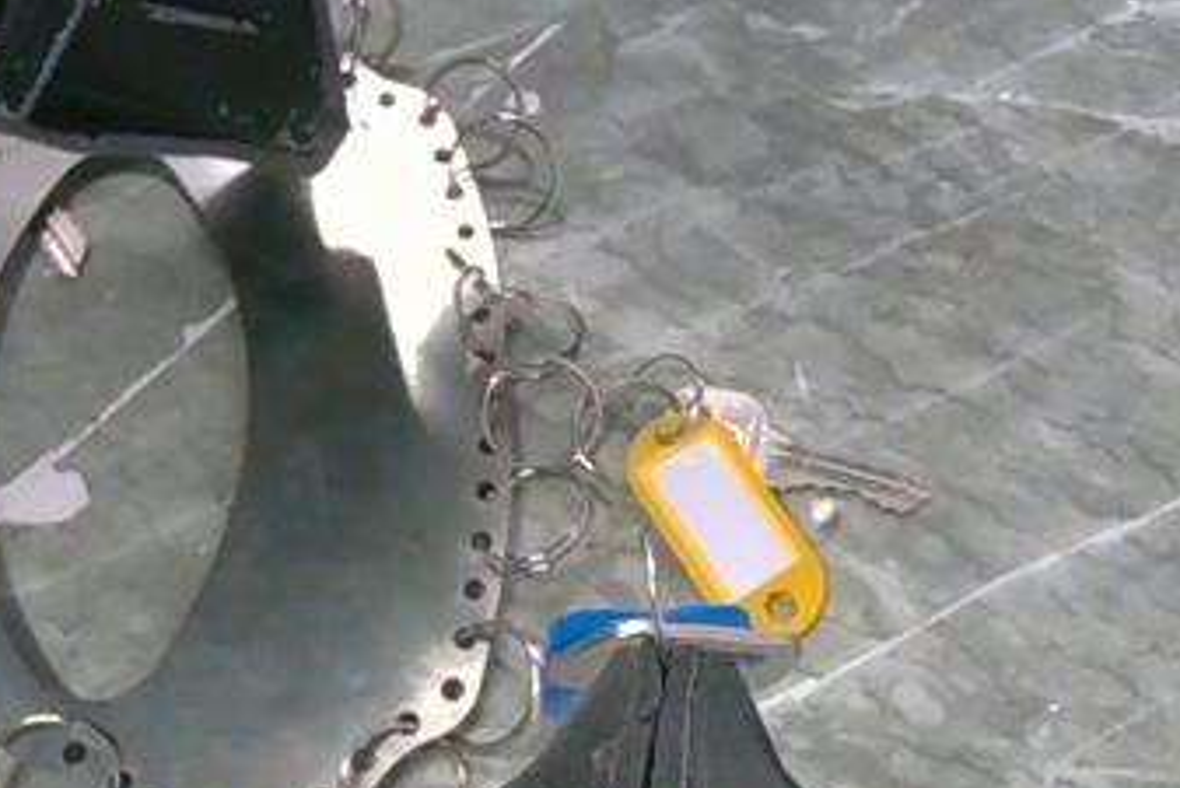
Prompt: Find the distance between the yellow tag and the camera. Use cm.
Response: 28.6 centimetres

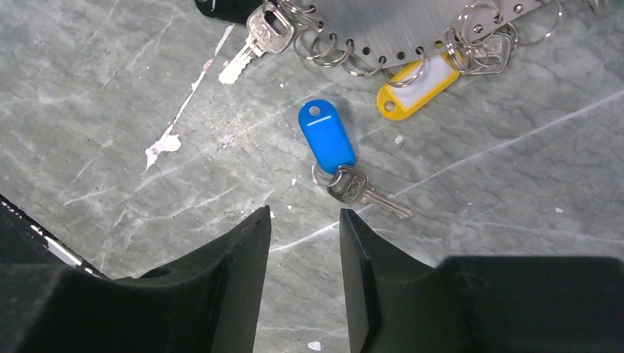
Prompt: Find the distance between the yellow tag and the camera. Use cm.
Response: 17.5 centimetres

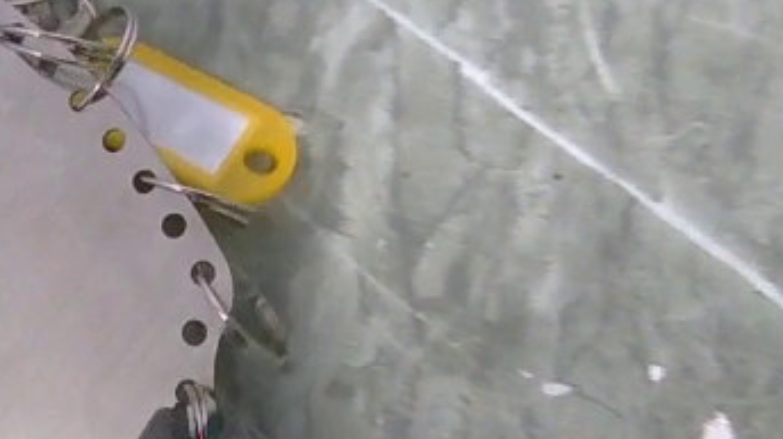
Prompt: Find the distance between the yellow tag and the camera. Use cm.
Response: 17.4 centimetres

